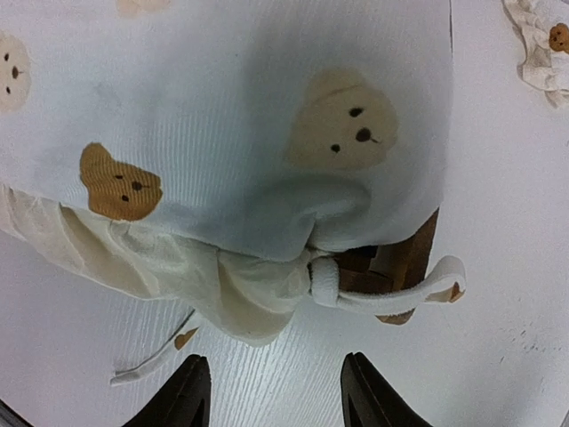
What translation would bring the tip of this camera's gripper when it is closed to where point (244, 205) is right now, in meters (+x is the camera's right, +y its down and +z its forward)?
(-0.011, -0.055, 0.011)

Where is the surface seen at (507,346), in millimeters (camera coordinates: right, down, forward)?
(217, 125, 214)

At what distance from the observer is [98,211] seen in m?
0.109

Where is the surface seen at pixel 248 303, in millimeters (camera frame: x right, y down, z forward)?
(-13, 40, 132)

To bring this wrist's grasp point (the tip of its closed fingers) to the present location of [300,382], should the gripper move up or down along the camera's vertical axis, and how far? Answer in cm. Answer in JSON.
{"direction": "down", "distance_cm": 8.4}

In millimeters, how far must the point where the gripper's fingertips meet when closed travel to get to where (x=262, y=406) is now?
166

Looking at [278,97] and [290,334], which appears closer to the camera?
[278,97]

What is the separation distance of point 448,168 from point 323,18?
0.209 m

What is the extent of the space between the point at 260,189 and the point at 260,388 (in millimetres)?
192

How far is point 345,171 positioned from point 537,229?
0.859 ft

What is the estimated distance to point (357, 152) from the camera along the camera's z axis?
0.089 m

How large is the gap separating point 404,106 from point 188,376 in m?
0.098

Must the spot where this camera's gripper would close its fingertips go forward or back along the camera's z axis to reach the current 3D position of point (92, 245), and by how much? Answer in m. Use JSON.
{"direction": "forward", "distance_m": 0.040}

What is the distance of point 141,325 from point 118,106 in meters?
0.201

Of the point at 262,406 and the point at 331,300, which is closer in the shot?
the point at 331,300

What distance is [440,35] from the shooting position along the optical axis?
0.246 ft

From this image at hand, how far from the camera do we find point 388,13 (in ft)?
0.217

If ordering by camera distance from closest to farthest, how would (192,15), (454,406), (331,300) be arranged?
(192,15)
(331,300)
(454,406)

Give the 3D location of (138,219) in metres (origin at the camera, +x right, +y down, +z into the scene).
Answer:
(-0.055, 0.002, 0.112)

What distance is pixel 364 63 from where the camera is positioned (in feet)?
0.228

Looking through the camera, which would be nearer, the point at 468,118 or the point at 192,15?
the point at 192,15

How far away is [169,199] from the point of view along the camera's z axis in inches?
4.15

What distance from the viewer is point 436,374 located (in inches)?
8.49

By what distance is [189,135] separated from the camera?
87mm

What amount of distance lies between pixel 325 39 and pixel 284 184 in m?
0.048

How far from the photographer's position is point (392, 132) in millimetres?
81

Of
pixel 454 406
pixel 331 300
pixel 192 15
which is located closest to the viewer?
pixel 192 15
